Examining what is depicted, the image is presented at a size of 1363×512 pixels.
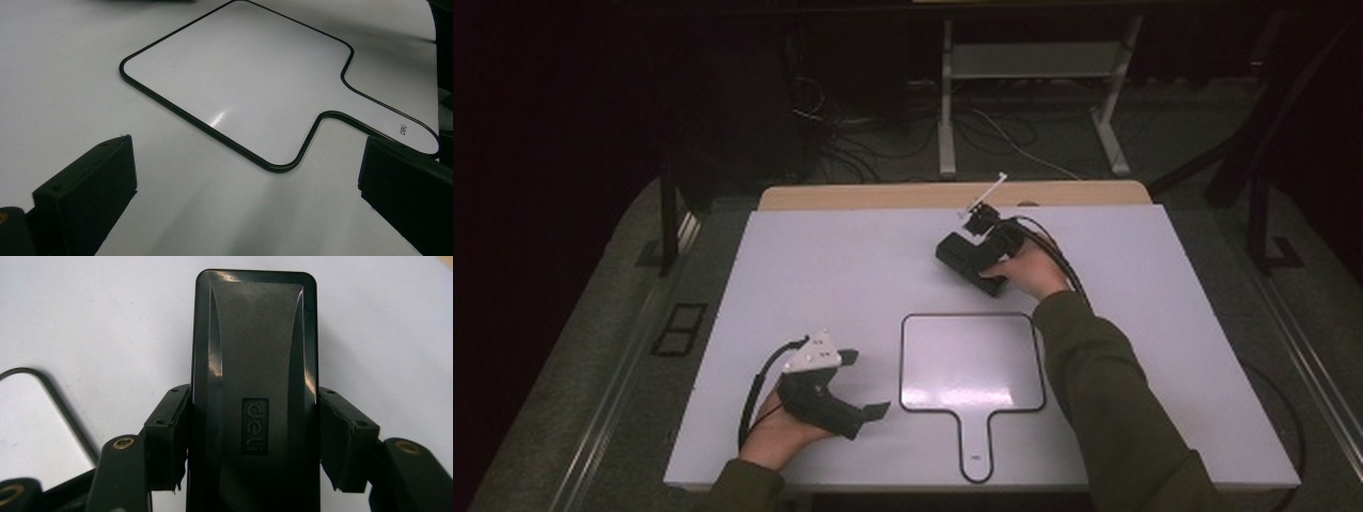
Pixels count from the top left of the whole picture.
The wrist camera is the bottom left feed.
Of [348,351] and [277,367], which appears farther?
[348,351]

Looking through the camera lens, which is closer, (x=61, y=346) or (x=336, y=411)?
(x=336, y=411)

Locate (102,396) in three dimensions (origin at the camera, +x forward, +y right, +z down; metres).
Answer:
(0.141, -0.075, 0.008)

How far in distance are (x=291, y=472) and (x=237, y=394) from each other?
0.031 m

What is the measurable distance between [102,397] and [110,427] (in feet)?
0.063

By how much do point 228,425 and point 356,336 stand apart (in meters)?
0.115

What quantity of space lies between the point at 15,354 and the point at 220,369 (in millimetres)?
151

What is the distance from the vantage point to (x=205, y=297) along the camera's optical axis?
0.085m

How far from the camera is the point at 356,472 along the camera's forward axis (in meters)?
0.064

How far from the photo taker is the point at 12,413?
0.138 metres

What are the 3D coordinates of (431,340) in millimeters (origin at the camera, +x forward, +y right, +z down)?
(144, 128, -27)

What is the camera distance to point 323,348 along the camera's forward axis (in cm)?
14.5

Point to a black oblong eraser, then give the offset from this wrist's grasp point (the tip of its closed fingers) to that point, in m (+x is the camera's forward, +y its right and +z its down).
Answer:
[254,368], offset (-0.032, 0.001, -0.012)

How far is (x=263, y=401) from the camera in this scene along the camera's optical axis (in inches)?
3.07

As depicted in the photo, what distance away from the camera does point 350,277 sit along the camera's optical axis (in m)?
0.154

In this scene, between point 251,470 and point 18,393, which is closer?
point 251,470

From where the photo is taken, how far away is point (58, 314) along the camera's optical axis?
154 mm

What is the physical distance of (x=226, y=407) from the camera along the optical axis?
0.255 ft
